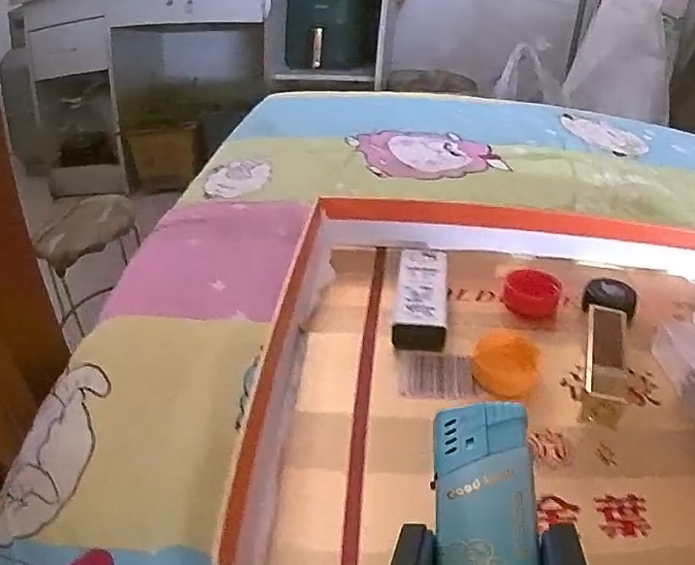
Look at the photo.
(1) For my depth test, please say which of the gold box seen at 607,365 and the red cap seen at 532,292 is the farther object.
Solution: the red cap
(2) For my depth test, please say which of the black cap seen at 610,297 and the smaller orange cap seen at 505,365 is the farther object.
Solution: the black cap
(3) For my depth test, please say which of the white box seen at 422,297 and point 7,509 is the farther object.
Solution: the white box seen at 422,297
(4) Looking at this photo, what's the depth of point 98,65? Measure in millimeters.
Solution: 1681mm
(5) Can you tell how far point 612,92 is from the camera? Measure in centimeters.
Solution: 134.3cm
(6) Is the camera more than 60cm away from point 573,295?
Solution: nope
